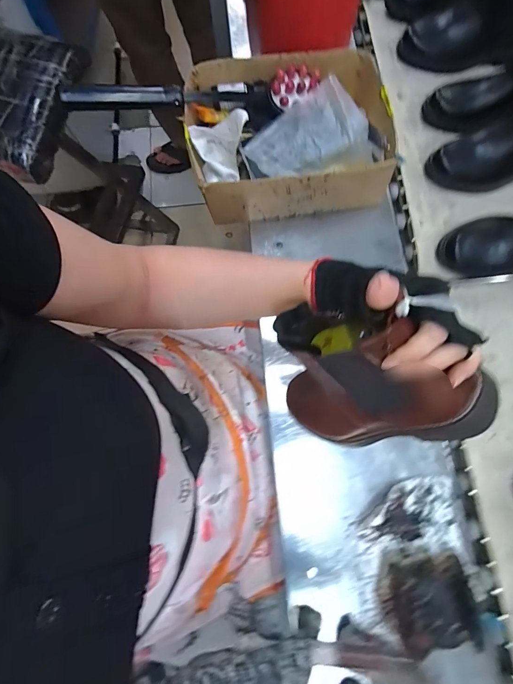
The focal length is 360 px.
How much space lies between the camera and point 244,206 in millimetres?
494

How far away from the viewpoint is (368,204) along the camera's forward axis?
525 mm

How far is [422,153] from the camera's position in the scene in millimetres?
584

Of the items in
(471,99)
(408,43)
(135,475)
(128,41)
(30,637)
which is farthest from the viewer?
(128,41)

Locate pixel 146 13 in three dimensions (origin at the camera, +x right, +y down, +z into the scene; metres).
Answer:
(-0.272, -0.831, 0.871)

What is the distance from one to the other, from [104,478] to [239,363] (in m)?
0.33

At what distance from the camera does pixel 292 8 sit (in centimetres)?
45.0

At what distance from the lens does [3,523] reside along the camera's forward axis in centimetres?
17.2

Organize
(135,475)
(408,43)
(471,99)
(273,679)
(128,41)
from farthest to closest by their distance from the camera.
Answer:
(128,41) → (408,43) → (471,99) → (273,679) → (135,475)

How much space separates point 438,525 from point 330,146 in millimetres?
515

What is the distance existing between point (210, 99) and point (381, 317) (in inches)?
16.46

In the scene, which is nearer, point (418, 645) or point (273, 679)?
point (273, 679)

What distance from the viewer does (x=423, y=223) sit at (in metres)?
0.55

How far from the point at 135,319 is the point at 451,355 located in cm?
26.7

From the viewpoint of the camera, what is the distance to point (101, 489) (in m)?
0.20

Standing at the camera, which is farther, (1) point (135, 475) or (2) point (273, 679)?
(2) point (273, 679)

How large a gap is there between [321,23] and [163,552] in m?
0.66

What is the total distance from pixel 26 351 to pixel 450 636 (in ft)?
1.51

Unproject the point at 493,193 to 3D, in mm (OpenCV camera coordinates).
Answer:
(402, -253, 549)

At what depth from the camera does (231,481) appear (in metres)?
0.39

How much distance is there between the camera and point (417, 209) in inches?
21.81

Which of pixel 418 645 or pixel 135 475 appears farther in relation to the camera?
pixel 418 645

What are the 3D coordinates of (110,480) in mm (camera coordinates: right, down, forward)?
(-77, 74, 207)
